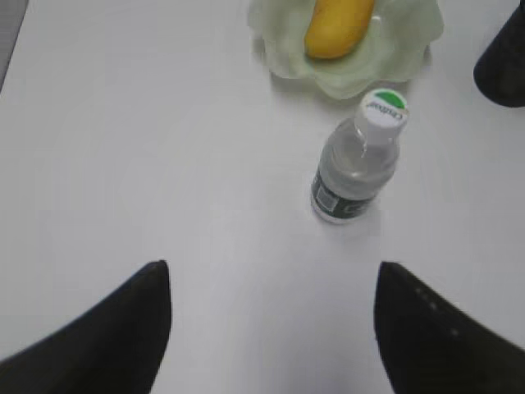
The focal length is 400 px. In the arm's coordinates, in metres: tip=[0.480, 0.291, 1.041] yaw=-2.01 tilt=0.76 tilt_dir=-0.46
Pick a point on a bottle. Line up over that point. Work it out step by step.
Bottle: at (359, 155)
Spot straight below the gripper: (260, 333)
Offset right in the image ≈ 0.070 m
Offset up in the image ≈ 0.118 m
Image right, in the arm's axes = (cos(yaw), sin(yaw)) = (cos(-2.01), sin(-2.01)) = (-0.425, -0.905)
Image up, in the arm's axes = (-sin(yaw), cos(yaw)) = (0.905, -0.425)
Move = offset right · image right + offset up · image up = 0.070 · (-0.425, -0.905) + 0.118 · (0.905, -0.425) = (0.077, -0.113) m
Target = tip + move = (0.480, 0.291) + (0.077, -0.113) = (0.557, 0.178) m
Distance to move = √(0.077² + (-0.113)²) = 0.137 m
Lined up before moving (within 0.02 m)? 0.137 ≥ 0.02, so no
